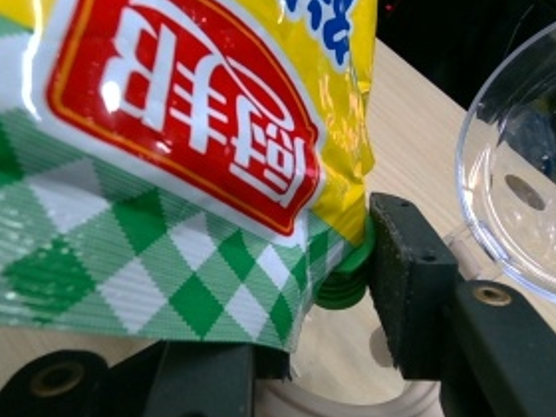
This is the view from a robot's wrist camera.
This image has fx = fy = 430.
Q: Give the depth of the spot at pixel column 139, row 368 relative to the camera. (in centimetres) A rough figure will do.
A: 6 cm
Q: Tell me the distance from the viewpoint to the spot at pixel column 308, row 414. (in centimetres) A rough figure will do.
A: 8 cm
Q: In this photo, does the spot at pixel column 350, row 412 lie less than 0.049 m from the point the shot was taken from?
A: no
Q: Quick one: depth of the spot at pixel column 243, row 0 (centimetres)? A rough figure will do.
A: 8 cm
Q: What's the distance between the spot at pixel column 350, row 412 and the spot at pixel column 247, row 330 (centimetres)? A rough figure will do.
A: 5 cm
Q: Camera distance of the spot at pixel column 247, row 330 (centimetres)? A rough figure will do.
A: 6 cm
